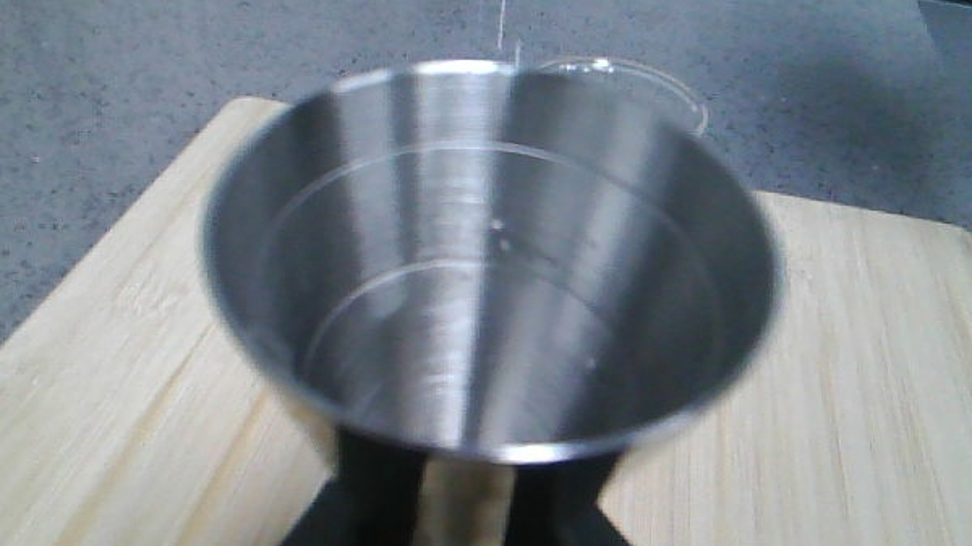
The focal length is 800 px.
Query: If the gripper's fingertips can travel only 5 cm, is the cutting board @ (120, 467) out of reach? (yes/no)
Result: Yes
Query: To drag the jigger across to the cutting board @ (120, 467), does it go up or down in the image?
Result: Down
Query: For the cutting board @ (120, 467), the stationary target, which direction must the jigger be moved horizontally in the image?
Result: Left
Query: The jigger stays put; to reach it, must the cutting board @ (120, 467) move farther from the camera or closer to it?
Result: Closer
